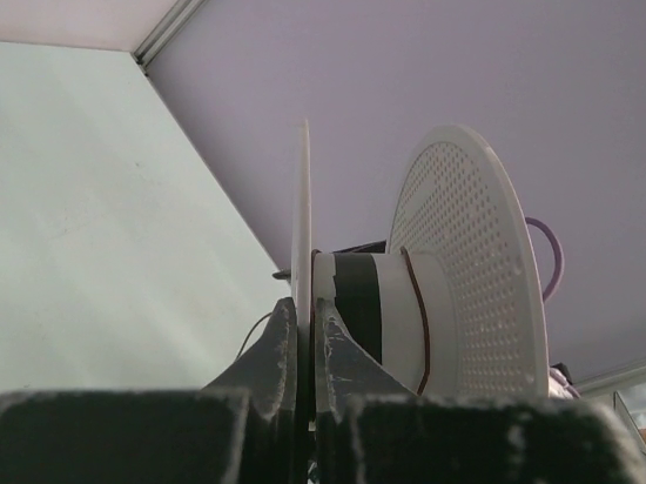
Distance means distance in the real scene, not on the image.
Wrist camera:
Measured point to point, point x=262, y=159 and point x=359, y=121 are 22.3 centimeters apart.
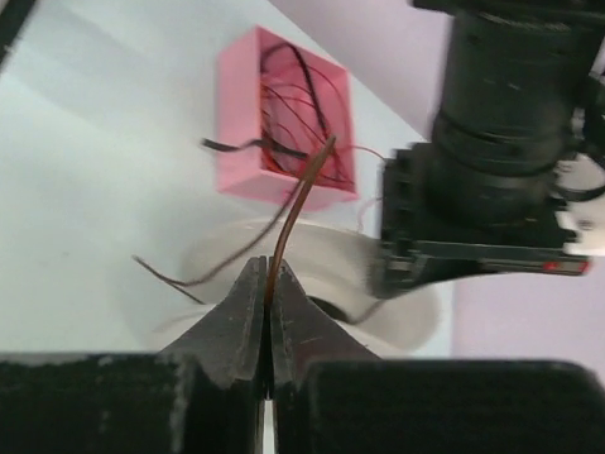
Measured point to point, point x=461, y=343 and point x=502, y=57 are 68.9 centimeters apart.
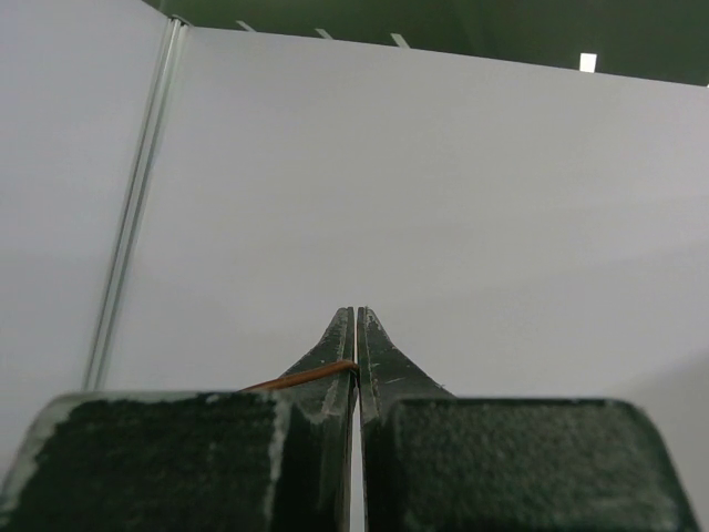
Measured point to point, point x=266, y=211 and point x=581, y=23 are 222.9 centimeters apart.
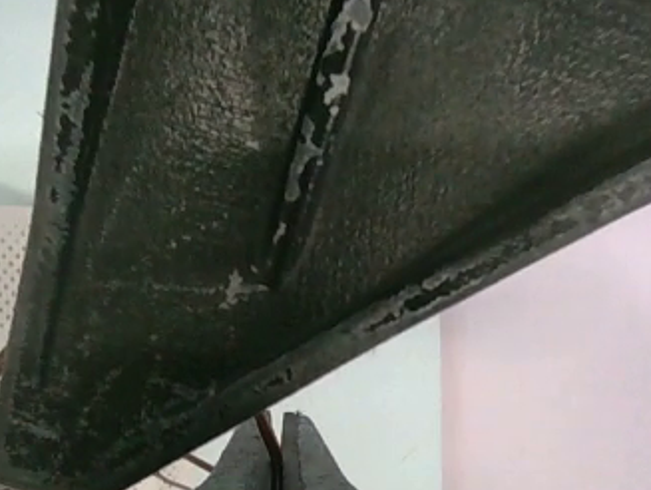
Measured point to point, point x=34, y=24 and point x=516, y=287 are 47.4 centimeters apart.
